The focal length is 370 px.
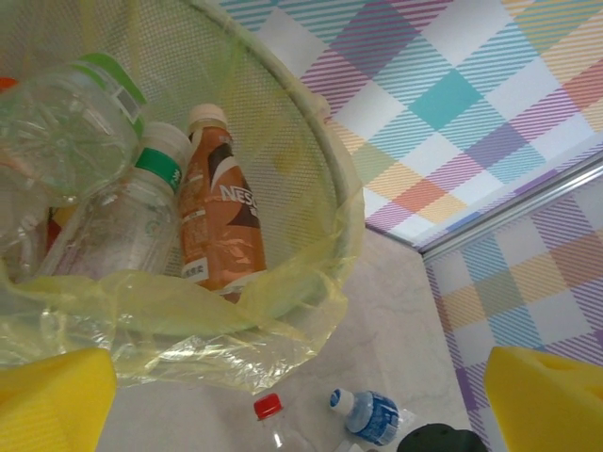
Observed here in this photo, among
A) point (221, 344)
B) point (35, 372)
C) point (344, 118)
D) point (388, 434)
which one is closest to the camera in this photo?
point (35, 372)

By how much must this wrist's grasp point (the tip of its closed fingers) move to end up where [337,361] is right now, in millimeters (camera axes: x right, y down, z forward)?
(64, 174, 482)

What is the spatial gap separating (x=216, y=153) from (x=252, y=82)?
3.06 inches

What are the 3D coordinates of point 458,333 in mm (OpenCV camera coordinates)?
(387, 255, 877)

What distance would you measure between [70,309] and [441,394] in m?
0.75

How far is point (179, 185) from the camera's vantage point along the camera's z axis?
0.867ft

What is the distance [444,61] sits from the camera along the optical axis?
53.3 centimetres

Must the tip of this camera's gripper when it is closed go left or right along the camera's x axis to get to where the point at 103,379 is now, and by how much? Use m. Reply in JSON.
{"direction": "left", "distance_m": 0.047}

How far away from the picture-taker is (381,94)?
57.0 centimetres

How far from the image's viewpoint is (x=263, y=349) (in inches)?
6.24

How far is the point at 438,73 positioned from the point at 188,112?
1.303 feet

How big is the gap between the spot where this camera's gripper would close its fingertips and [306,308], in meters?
0.09

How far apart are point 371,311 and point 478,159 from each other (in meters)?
0.36

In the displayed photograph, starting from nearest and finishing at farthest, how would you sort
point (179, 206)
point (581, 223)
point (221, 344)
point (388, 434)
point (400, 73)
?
point (221, 344) → point (179, 206) → point (388, 434) → point (400, 73) → point (581, 223)

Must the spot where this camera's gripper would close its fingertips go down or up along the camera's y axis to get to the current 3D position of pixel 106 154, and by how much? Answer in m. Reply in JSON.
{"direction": "up", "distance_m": 0.071}

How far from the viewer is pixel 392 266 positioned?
82.4 cm

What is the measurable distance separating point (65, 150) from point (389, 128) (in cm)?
54.2

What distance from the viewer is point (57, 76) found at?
171 millimetres

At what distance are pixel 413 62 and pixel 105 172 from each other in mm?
482

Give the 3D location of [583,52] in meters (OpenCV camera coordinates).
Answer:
(0.425, -0.259, 0.542)

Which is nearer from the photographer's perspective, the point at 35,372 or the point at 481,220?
the point at 35,372

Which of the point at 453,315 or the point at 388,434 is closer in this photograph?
the point at 388,434

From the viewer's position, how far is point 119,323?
12.5 cm

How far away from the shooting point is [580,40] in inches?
20.72

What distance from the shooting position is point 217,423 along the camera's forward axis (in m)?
0.41

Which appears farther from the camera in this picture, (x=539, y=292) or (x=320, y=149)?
(x=539, y=292)

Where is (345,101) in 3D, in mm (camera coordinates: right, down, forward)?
(76, -196, 574)
